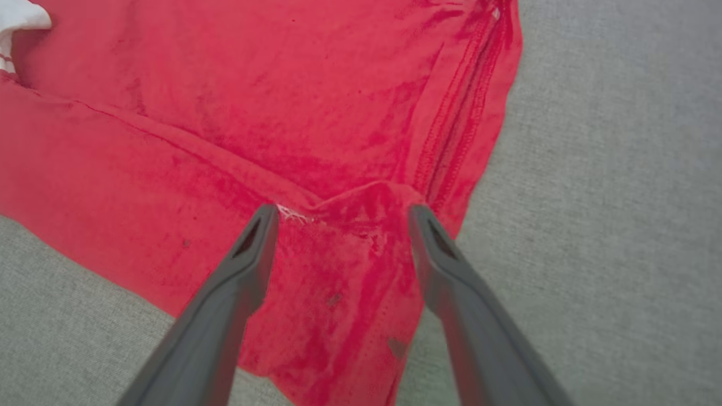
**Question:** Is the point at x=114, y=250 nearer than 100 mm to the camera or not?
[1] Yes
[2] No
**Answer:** 2

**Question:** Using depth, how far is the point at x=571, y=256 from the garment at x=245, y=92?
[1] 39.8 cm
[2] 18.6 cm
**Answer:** 2

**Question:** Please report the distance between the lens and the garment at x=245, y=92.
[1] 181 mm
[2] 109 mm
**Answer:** 1

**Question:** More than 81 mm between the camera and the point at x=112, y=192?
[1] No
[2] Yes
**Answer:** 2

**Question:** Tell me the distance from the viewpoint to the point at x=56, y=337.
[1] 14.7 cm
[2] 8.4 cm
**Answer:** 1

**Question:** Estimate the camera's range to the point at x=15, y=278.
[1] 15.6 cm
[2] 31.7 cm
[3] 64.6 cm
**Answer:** 1

